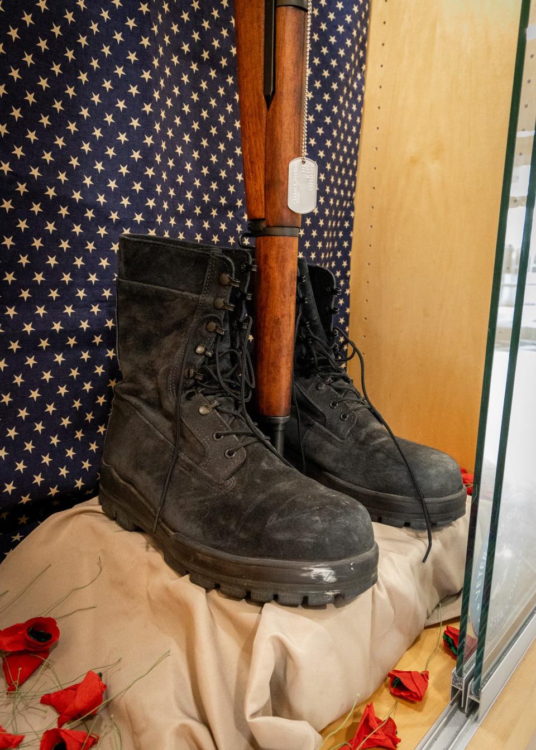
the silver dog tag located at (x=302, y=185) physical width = 1.0 in
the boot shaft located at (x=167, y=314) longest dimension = 6.7 in
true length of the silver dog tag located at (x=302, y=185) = 2.0 in
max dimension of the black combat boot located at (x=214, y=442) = 13.4 in
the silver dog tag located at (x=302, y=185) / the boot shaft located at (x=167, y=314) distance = 6.6 in
